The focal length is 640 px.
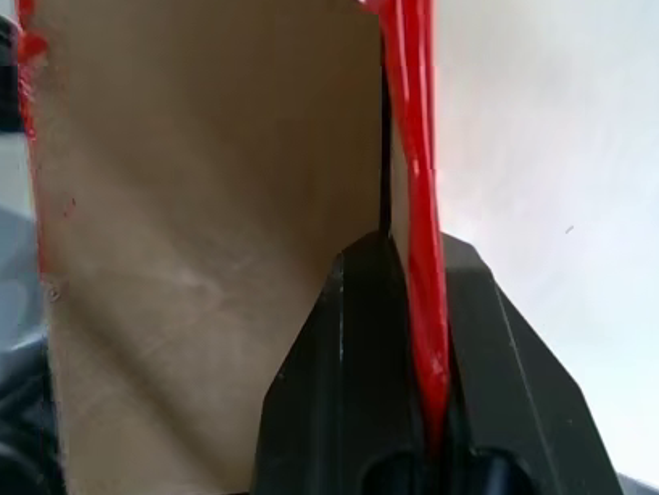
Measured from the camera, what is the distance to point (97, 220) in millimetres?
102

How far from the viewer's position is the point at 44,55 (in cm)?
10.0

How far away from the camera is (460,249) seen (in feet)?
0.255

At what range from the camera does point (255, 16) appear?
0.327ft

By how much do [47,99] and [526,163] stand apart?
129 mm

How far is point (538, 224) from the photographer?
0.184 meters

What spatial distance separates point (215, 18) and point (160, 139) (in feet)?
0.070

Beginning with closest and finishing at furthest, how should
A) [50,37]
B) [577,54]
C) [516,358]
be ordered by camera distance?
[516,358] → [50,37] → [577,54]

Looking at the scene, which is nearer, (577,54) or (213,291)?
(213,291)

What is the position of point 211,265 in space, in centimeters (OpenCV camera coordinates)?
(-1.9, 0.3, 10.5)

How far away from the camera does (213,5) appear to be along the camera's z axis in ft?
0.327

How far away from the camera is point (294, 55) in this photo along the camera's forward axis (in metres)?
0.100

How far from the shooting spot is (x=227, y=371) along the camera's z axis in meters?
0.106

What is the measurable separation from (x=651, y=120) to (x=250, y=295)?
0.120 m

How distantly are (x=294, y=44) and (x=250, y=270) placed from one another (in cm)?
3.7

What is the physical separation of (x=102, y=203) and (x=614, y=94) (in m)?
0.133

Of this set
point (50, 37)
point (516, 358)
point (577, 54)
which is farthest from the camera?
point (577, 54)

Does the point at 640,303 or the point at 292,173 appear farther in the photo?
the point at 640,303

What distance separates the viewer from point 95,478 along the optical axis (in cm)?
10.9

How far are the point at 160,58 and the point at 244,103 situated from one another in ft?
0.050

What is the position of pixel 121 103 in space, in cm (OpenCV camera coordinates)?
(-3.3, -2.3, 10.1)

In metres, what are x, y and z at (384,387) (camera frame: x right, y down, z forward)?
(0.005, 0.013, 0.061)
